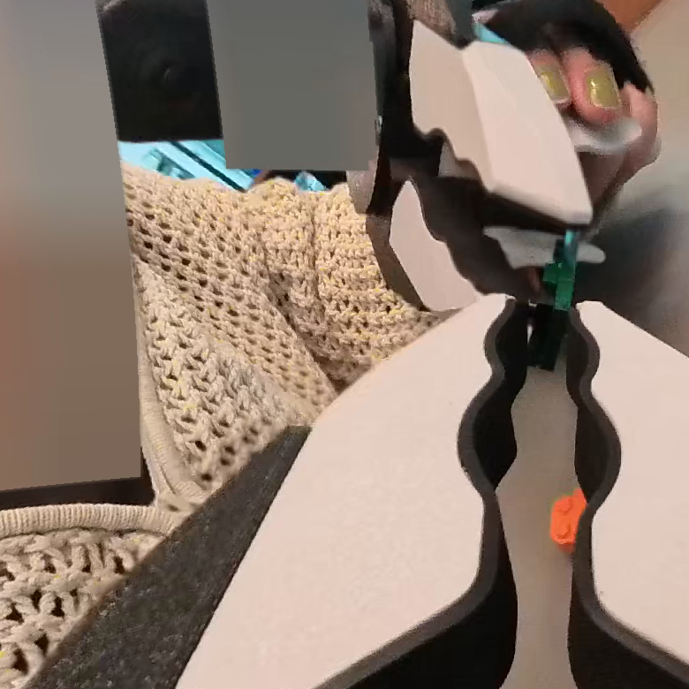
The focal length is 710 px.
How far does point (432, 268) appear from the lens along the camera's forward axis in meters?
0.197

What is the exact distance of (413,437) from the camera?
93mm

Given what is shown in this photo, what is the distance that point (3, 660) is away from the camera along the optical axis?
0.683ft

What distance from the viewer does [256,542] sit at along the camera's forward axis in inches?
3.25

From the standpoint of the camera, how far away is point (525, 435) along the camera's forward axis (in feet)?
0.860
